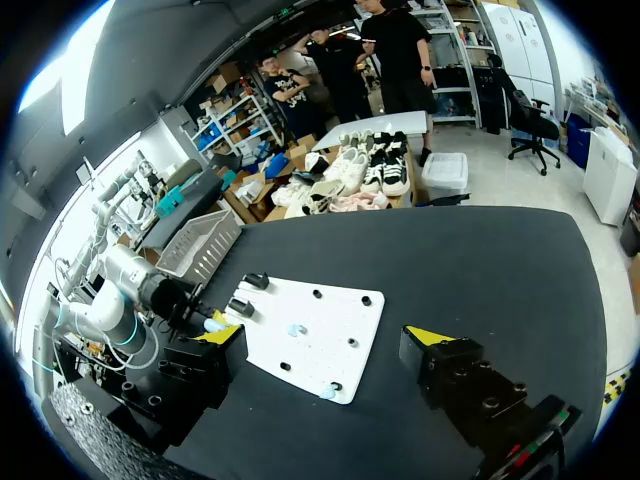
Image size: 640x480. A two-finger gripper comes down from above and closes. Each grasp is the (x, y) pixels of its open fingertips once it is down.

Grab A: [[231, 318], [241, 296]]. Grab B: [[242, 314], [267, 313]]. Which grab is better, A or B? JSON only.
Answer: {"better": "A", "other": "finger_hits_object"}

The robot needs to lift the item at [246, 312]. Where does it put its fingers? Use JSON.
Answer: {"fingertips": [[237, 325], [254, 295]]}

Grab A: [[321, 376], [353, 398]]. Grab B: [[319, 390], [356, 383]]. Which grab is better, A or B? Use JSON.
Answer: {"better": "A", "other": "slips"}

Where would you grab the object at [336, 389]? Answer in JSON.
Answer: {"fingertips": [[337, 375], [337, 399]]}

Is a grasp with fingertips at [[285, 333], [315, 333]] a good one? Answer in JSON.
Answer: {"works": true}

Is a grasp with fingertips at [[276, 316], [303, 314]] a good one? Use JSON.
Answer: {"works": false, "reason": "misses"}

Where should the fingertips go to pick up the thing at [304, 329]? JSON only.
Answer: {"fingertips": [[284, 332], [317, 334]]}

